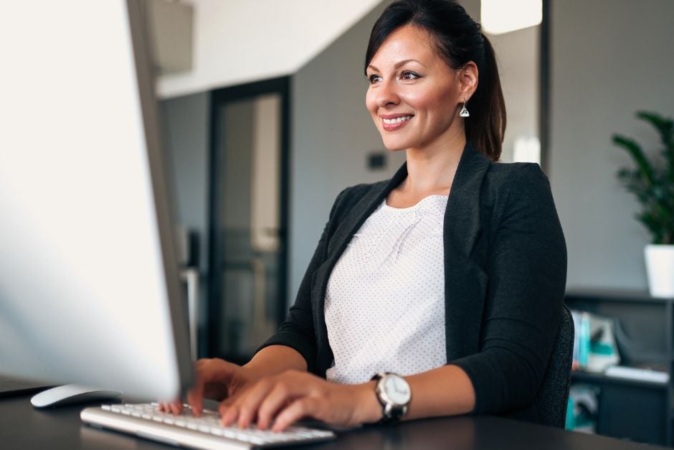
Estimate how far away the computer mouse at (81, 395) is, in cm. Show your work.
Endpoints: (30, 403), (119, 392)
Actual size ~ 11.5 cm
Size in pixels = sqrt((119 - 30)**2 + (403 - 392)**2) = 90 px
Focal length ~ 730 px
Distance = focal length * actual size / size in pixels = 730 * 11.5 / 90 = 93.3 cm
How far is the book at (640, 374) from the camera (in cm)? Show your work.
Endpoints: (605, 370), (669, 378)
Actual size ~ 29.4 cm
Size in pixels = sqrt((669 - 605)**2 + (378 - 370)**2) = 64 px
Distance = focal length * actual size / size in pixels = 730 * 29.4 / 64 = 335.3 cm
